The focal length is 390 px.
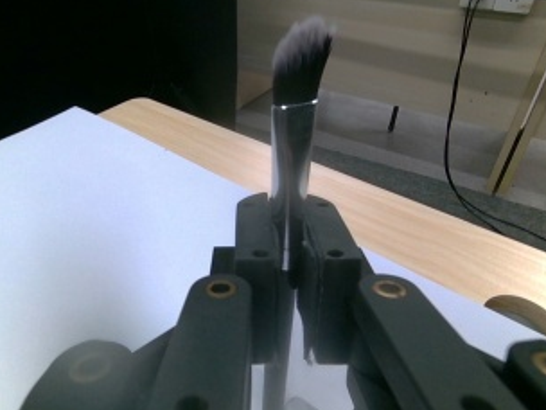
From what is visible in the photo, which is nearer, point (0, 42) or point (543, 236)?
point (0, 42)

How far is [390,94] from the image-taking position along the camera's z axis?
138.0 centimetres

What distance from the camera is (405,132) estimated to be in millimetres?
1738

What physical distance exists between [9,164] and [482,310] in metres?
0.46

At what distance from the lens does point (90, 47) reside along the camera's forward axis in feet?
3.42

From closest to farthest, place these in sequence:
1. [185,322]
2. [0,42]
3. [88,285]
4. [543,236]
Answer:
1. [185,322]
2. [88,285]
3. [0,42]
4. [543,236]

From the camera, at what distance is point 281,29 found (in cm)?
148.5

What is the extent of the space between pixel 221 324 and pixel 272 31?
1.61 metres

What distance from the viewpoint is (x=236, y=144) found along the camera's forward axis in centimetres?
47.2

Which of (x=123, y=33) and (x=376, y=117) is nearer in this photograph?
(x=123, y=33)

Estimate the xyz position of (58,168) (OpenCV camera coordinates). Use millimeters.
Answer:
(-229, -39, 399)

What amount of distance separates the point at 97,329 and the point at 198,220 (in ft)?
0.39

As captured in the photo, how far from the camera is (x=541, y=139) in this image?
1.21 meters

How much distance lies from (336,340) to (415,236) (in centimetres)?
28.7

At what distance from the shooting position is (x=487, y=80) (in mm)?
1186

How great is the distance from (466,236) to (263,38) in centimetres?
140.5

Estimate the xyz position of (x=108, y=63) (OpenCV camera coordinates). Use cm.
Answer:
(-48.2, -41.4, 110.7)

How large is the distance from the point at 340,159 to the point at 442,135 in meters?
0.47

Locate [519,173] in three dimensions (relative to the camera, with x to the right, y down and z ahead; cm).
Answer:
(91.4, -11.7, 149.8)

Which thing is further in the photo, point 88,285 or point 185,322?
point 88,285

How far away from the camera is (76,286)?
11.09 inches

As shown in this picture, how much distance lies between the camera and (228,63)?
4.152 ft

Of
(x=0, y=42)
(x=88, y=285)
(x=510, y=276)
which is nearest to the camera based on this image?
(x=88, y=285)
